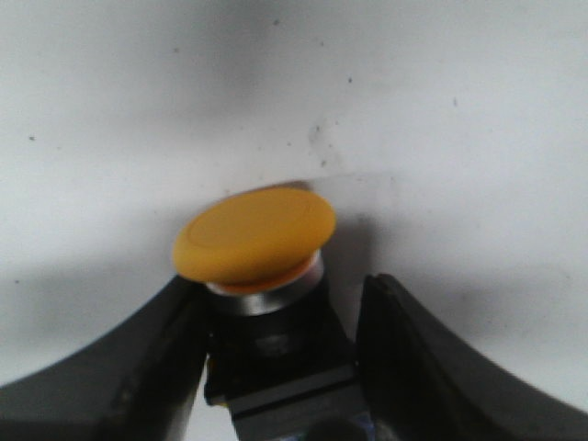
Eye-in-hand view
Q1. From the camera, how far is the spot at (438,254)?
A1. It's about 132 millimetres away.

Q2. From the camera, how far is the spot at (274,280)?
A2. It's about 98 millimetres away.

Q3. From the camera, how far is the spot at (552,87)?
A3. It's about 122 millimetres away.

